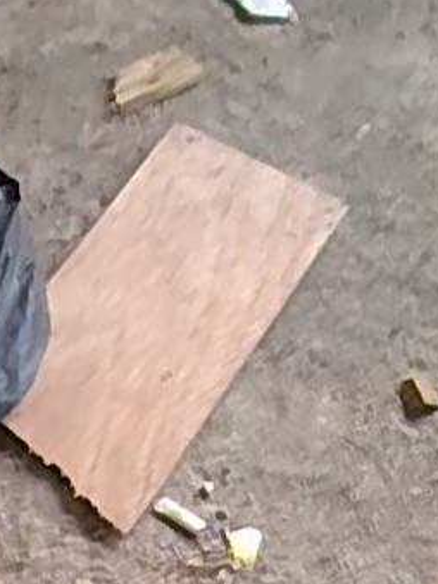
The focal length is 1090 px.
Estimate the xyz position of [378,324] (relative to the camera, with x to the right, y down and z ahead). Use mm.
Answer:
(103, 22, 718)

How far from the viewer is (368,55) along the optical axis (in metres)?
0.904

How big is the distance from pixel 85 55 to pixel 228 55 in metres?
0.113

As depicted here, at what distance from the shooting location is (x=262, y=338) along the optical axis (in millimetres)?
688

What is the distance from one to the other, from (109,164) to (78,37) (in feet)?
0.460

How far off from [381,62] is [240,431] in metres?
0.377

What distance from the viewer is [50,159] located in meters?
0.784

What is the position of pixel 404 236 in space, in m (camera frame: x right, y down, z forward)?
(0.126, -0.036, 0.769)

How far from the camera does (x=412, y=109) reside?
863mm

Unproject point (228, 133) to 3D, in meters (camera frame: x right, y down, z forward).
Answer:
(0.006, -0.116, 0.837)

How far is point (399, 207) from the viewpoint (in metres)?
0.788

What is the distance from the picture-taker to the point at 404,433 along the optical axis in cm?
66.9

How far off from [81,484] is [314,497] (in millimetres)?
137

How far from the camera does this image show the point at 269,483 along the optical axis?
0.632 metres

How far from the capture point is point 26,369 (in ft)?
2.040

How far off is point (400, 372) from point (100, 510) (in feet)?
0.727

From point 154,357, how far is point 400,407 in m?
0.157

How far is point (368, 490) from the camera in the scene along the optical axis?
63.7 cm
